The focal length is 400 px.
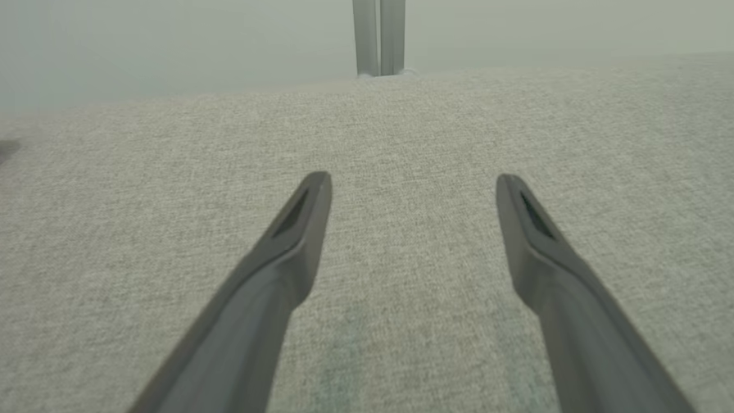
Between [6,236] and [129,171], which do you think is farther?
[129,171]

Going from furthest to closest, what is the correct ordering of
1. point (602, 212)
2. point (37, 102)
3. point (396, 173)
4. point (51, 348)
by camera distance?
1. point (37, 102)
2. point (396, 173)
3. point (602, 212)
4. point (51, 348)

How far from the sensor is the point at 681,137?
0.656 feet

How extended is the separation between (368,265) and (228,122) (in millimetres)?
143

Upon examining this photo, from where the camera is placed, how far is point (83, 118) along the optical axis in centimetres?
25.9

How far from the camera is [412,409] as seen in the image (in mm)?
111

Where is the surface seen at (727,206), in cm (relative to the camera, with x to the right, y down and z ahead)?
(15.5, 0.1, 15.7)

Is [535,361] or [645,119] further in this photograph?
[645,119]

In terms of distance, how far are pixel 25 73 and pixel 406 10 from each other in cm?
51.7

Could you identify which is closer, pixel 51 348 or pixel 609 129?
pixel 51 348

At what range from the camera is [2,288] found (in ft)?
0.493

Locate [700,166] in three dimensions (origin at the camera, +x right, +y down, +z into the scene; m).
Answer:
(0.163, -0.019, 0.178)

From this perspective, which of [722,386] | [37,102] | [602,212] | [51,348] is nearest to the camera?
[722,386]

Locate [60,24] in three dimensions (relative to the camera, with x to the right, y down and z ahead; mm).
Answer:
(-383, -227, 498)

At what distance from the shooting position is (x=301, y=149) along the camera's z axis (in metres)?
0.208

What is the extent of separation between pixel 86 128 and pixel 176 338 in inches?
7.12

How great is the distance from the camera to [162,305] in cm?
14.0

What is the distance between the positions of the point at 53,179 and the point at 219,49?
40.7cm

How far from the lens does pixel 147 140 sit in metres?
0.228

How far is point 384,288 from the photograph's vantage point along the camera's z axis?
139mm

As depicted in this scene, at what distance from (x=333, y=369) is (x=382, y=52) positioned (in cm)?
55.7

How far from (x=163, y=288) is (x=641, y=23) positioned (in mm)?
812

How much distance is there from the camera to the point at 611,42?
641 mm
